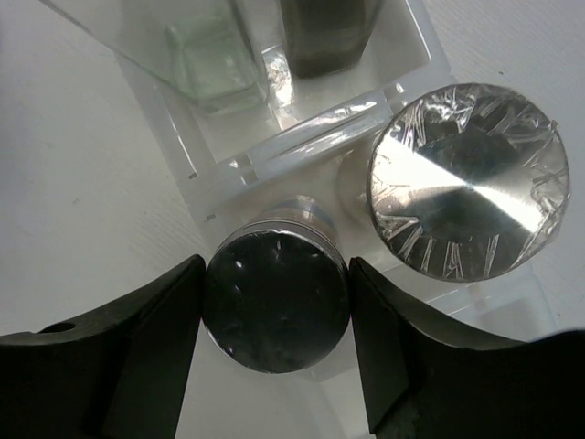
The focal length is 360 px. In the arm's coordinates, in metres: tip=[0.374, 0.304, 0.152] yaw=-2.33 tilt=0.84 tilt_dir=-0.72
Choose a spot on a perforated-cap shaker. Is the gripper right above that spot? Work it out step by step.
Perforated-cap shaker: at (276, 306)
Going straight down, the gripper lands at: (277, 264)
Offset right in the picture ≈ 0.001 m
Offset up in the picture ≈ -0.011 m
Picture right, in the arm's axes = (cos(yaw), sin(yaw)) = (cos(-2.33), sin(-2.33)) = (-0.688, -0.725)
Picture up, in the arm's axes = (-sin(yaw), cos(yaw)) = (0.725, -0.688)
Move = offset right × picture right + offset up × picture up = 0.001 × (-0.688, -0.725) + (-0.011) × (0.725, -0.688) = (-0.009, 0.007) m
Goal = tip + move = (0.374, 0.304) + (-0.009, 0.007) = (0.365, 0.311) m
Length of the move = √((-0.009)² + 0.007²) = 0.011 m
Lined up (within 0.02 m)? 0.011 < 0.02, so yes
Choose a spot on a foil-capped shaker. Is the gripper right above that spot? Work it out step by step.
Foil-capped shaker: at (466, 178)
Going straight down, the gripper lands at: (277, 264)
Offset right in the picture ≈ 0.065 m
Offset up in the picture ≈ 0.034 m
Picture right, in the arm's axes = (cos(yaw), sin(yaw)) = (cos(-2.33), sin(-2.33)) = (-0.688, -0.725)
Picture up, in the arm's axes = (-sin(yaw), cos(yaw)) = (0.725, -0.688)
Move = offset right × picture right + offset up × picture up = 0.065 × (-0.688, -0.725) + 0.034 × (0.725, -0.688) = (-0.020, -0.071) m
Goal = tip + move = (0.374, 0.304) + (-0.020, -0.071) = (0.354, 0.233) m
Length of the move = √((-0.020)² + (-0.071)²) = 0.074 m
Lined up (within 0.02 m)? 0.074 ≥ 0.02, so no
